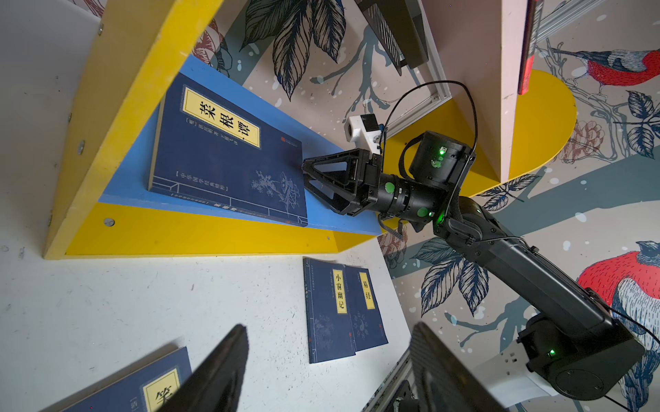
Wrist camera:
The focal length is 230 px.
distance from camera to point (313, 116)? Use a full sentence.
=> The distance between the lens and point (313, 116) is 769 mm.
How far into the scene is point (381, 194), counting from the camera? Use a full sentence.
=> The distance from the camera to point (381, 194) comes out to 319 mm.
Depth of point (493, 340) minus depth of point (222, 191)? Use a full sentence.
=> With point (222, 191) set to zero depth, point (493, 340) sits at 453 mm.
